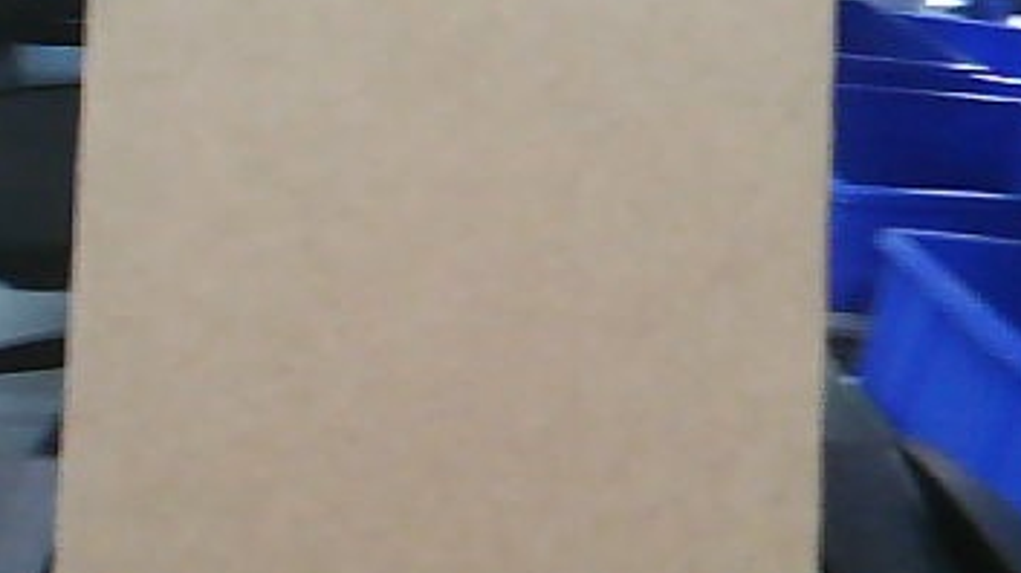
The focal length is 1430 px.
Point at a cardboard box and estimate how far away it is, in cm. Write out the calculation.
Position in the image: (455, 85)
Edge pixels: (79, 187), (825, 211)
Size in the image = √((825 − 79)² + (211 − 187)²) = 746 px
Real size ≈ 4.6 cm
Depth = focal length × real size / size in the image = 1430 × 4.6 / 746 = 8.8 cm
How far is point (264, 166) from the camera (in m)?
0.087
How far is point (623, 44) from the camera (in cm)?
8.8
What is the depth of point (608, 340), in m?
0.088
